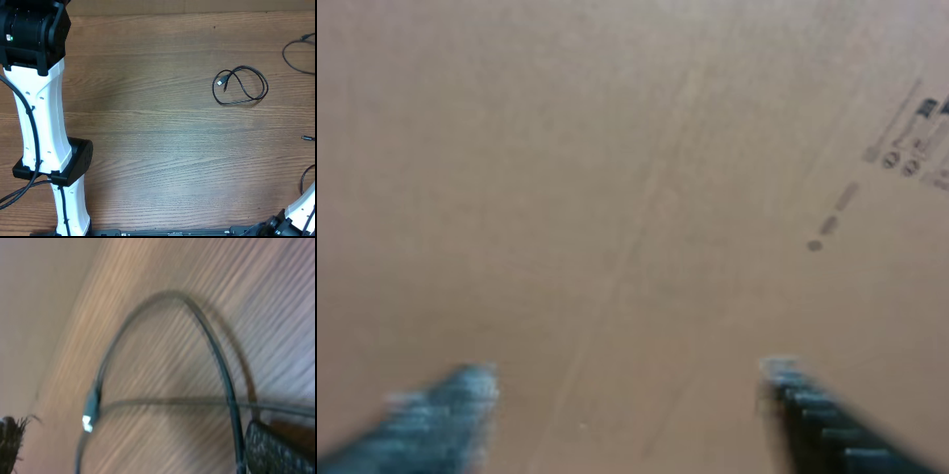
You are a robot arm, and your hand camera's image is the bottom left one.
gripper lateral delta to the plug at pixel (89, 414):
1.8 inches left
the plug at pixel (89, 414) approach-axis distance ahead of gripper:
4.0 inches
